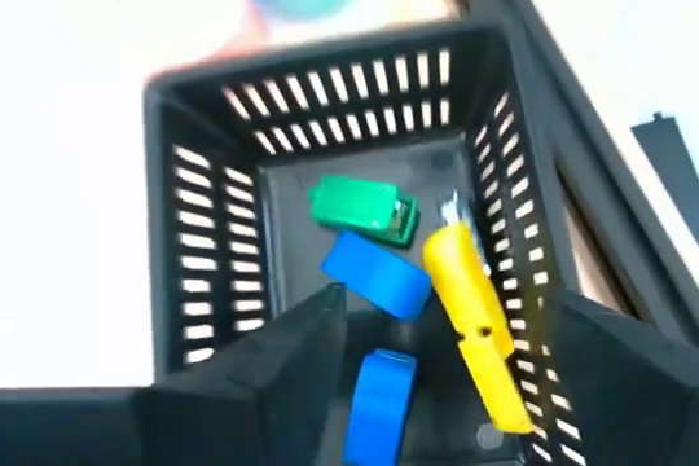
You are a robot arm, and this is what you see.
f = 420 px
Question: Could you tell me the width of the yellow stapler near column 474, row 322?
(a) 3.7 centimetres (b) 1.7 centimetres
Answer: (b) 1.7 centimetres

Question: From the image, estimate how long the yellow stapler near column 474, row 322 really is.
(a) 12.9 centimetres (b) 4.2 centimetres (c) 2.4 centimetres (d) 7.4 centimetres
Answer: (d) 7.4 centimetres

